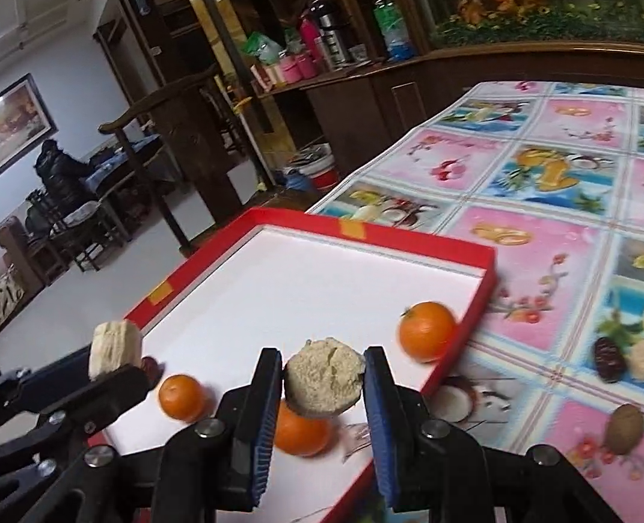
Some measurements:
Along the camera's viewing axis, the dark date located at (610,359) is 14 cm out.
The photo places the counter located at (564,183) at a depth of 29 cm.
The distance between the camera and the spot at (70,342) comes out to 209 cm.
distance from the dark date located at (610,359) to the counter located at (564,183) is roughly 21 cm
The camera depth at the spot at (225,312) is 31 cm.
Measured in 3D, the distance from the spot at (31,145) to the spot at (70,342) is 324 cm.
